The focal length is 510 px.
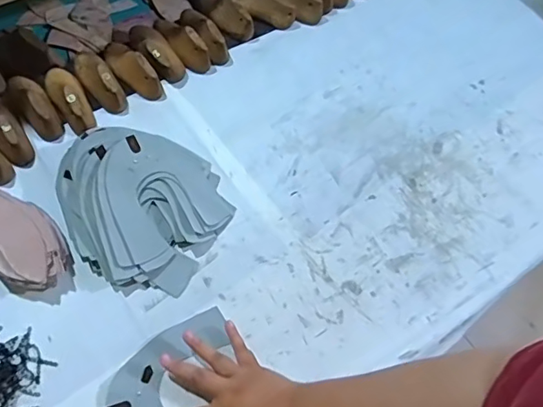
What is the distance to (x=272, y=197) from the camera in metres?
0.769

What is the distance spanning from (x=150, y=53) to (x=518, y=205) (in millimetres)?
625

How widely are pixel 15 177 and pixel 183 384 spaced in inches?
15.41

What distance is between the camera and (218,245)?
0.713m

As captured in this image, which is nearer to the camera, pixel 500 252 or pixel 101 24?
pixel 500 252

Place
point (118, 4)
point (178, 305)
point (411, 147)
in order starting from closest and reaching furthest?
point (178, 305) < point (411, 147) < point (118, 4)

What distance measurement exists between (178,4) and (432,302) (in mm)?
841

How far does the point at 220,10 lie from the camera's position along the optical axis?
902 mm

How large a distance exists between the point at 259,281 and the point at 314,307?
0.264ft

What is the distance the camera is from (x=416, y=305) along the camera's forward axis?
2.330 ft

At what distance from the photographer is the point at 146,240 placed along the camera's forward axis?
672mm

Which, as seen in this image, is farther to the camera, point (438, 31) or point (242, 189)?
point (438, 31)

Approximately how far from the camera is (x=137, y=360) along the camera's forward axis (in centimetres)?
62.5

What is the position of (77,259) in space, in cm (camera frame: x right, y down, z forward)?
(-26.3, 7.4, 67.4)

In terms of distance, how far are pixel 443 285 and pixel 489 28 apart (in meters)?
0.578

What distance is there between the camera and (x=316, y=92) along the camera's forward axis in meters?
0.881

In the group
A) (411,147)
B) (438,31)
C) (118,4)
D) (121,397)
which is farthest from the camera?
(118,4)

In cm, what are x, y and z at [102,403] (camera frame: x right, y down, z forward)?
(-19.7, 23.1, 59.5)

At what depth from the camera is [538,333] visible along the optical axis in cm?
159.5

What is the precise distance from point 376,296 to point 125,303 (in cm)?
33.3

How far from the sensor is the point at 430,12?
3.379ft

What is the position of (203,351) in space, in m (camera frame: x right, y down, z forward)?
(-0.082, 0.172, 0.607)
